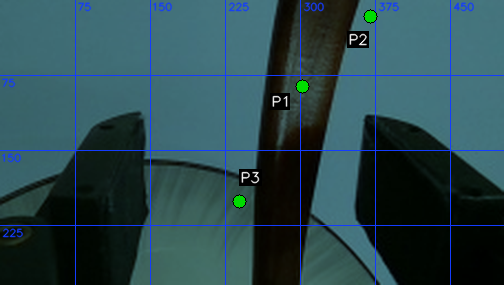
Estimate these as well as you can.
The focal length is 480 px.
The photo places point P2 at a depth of 28.3 cm.
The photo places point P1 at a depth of 9.0 cm.
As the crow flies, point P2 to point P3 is 16.5 cm.
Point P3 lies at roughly 16.6 cm from the camera.
